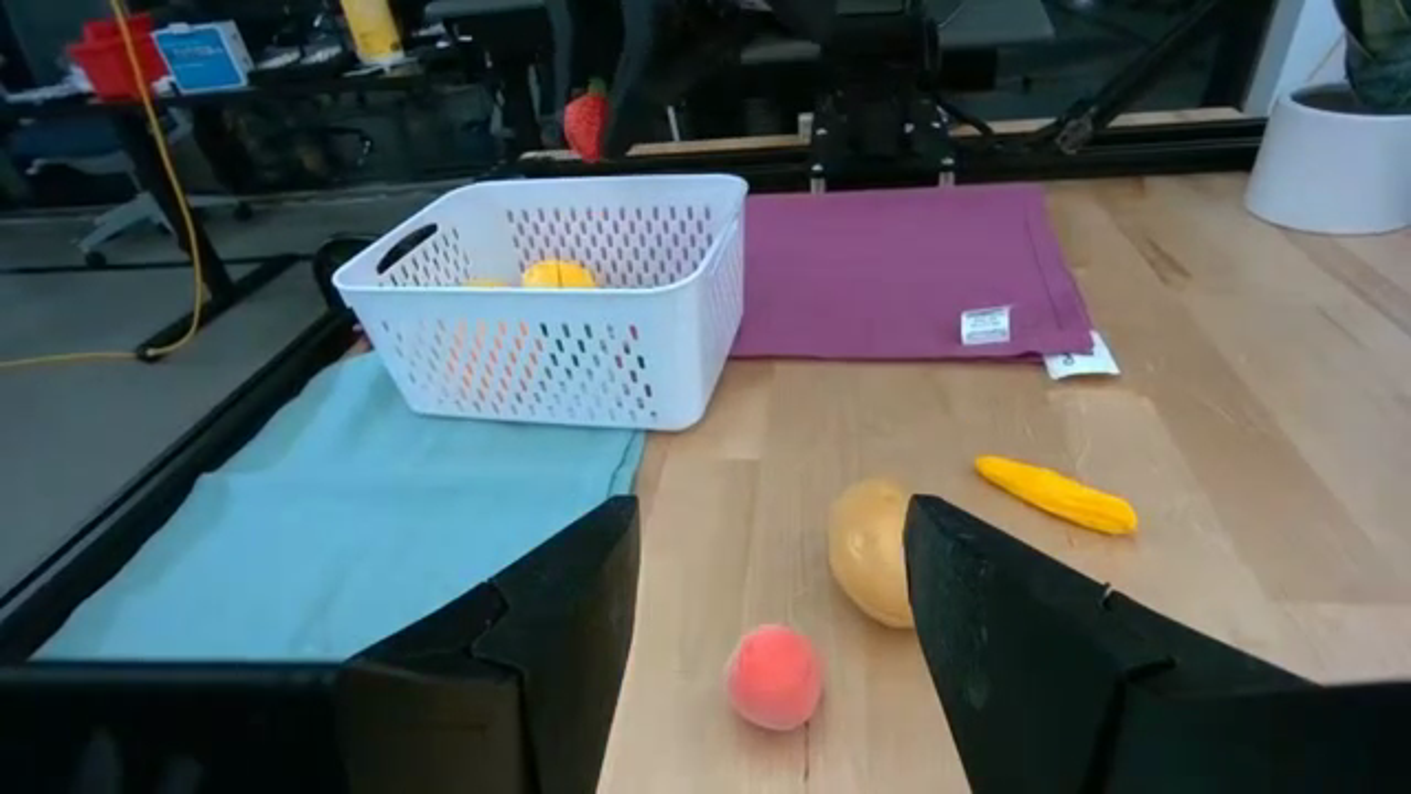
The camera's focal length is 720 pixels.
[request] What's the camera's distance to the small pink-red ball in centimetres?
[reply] 21.8 cm.
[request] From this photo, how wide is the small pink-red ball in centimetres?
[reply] 2.9 cm.
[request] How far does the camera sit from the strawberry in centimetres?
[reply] 34.0 cm.
